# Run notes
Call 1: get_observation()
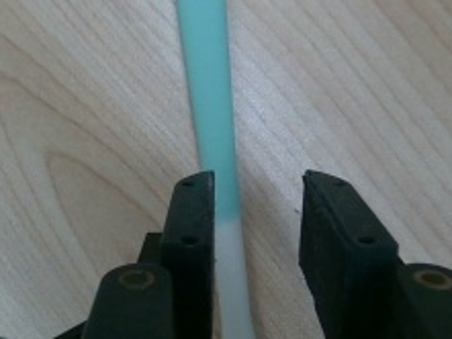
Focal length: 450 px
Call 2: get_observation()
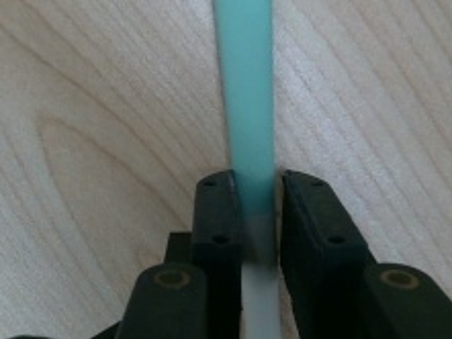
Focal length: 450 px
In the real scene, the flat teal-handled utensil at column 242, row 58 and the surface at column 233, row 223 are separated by 4 cm, point to point.
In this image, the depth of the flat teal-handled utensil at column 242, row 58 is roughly 10 cm.
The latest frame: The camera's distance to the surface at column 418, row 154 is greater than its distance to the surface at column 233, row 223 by 3 cm.
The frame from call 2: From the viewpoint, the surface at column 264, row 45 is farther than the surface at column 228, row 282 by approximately 3 cm.
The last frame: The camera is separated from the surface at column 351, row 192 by 11 cm.
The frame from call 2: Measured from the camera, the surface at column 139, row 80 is 10 cm away.
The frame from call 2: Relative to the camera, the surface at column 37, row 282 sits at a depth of 11 cm.
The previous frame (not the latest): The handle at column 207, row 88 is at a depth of 13 cm.
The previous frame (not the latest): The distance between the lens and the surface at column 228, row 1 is 13 cm.
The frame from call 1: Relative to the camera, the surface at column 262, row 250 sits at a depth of 13 cm.
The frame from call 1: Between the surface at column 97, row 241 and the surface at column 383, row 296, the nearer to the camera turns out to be the surface at column 383, row 296.
